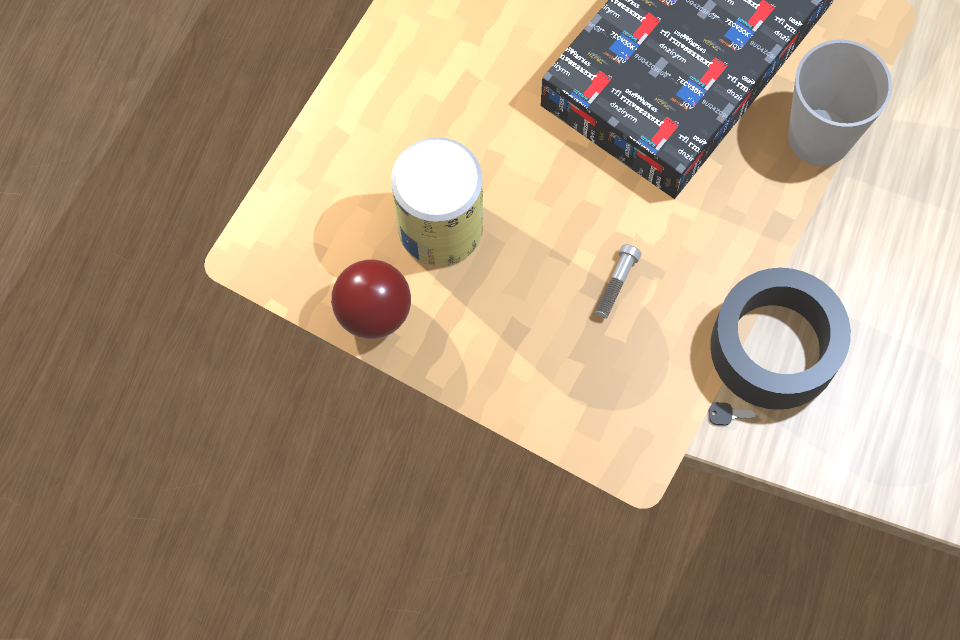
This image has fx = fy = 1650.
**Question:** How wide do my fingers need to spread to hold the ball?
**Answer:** roughly 0.07 m

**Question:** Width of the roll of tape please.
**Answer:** 0.11 m

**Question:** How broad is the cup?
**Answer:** roughly 0.11 m

